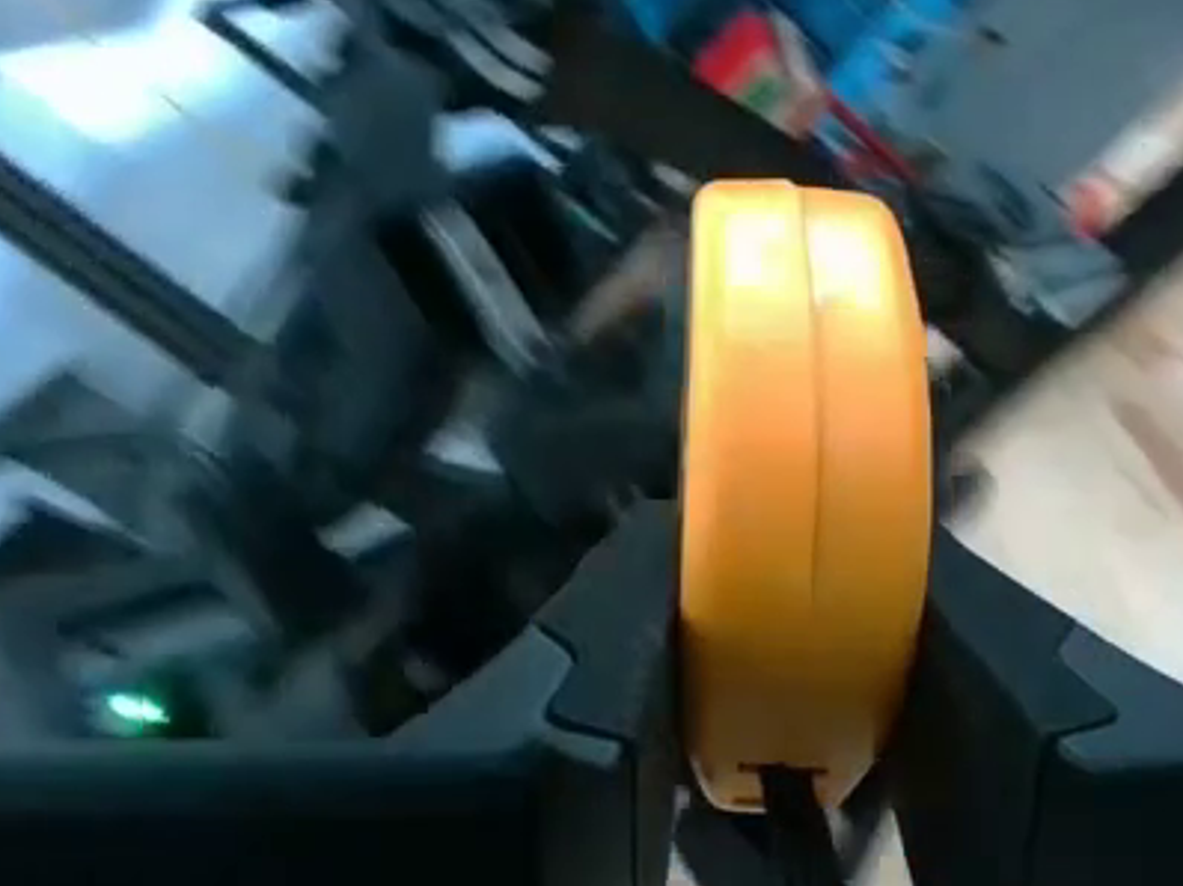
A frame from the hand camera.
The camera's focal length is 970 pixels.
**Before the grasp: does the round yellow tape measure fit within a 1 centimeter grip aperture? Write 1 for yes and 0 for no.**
0

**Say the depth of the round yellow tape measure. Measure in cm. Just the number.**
8.0

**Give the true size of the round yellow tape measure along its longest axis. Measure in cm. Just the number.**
5.5

